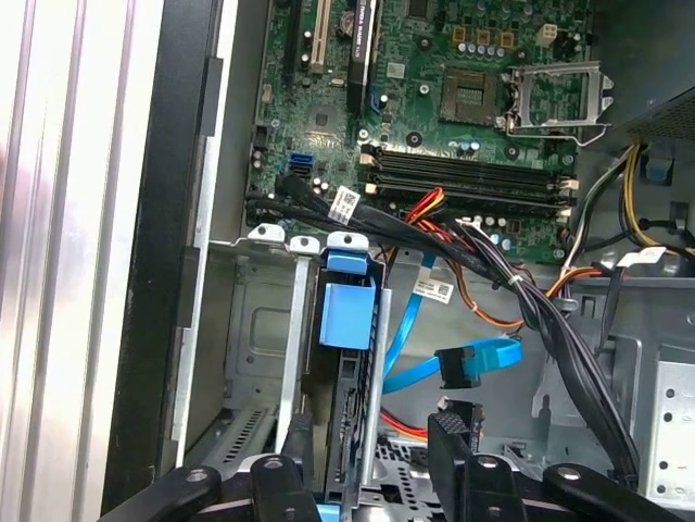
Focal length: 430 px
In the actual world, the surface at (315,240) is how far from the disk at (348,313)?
Straight line: 3.3 cm.
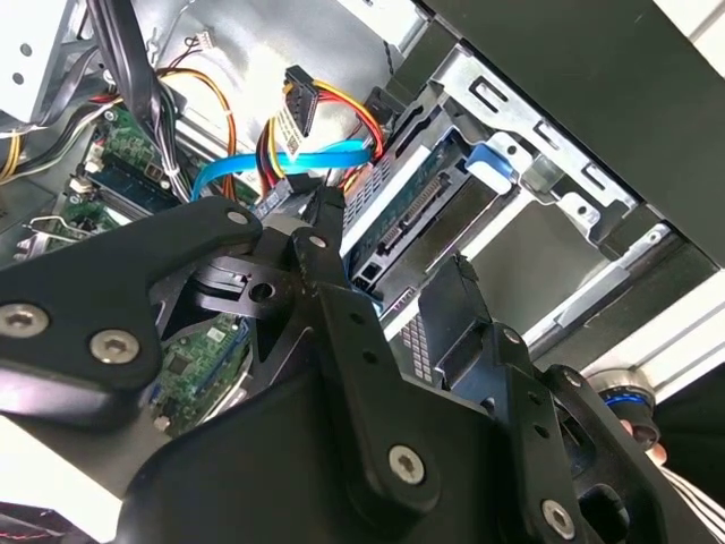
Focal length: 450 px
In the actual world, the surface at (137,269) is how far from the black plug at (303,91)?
Straight line: 11.6 cm.
